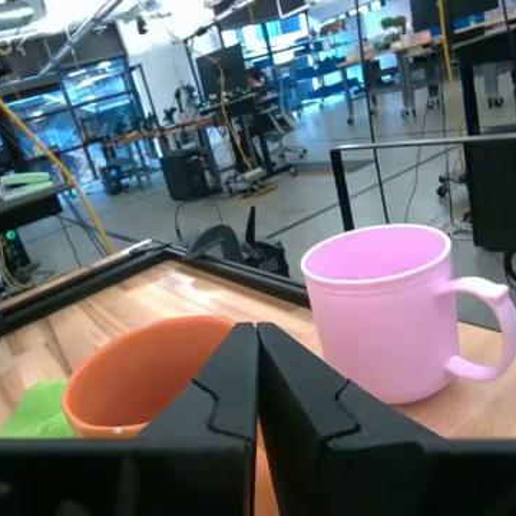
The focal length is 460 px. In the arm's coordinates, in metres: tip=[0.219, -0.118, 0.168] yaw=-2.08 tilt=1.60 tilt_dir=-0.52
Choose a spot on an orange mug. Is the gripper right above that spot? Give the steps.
Orange mug: pixel (146, 379)
Where the gripper would land: below the picture
Error right in the picture ≈ -0.070 m
Error up in the picture ≈ 0.119 m
Picture right, in the arm's axes = (cos(yaw), sin(yaw)) = (cos(-2.08), sin(-2.08)) = (-0.487, -0.873)
Picture up, in the arm's axes = (-sin(yaw), cos(yaw)) = (0.873, -0.487)
Move = error right × picture right + error up × picture up = -0.070 × (-0.487, -0.873) + 0.119 × (0.873, -0.487) = (0.138, 0.003) m
Goal = tip + move = (0.219, -0.118) + (0.138, 0.003) = (0.357, -0.115) m
Length of the move = √(0.138² + 0.003²) = 0.138 m
Lined up (within 0.02 m)? 0.138 ≥ 0.02, so no
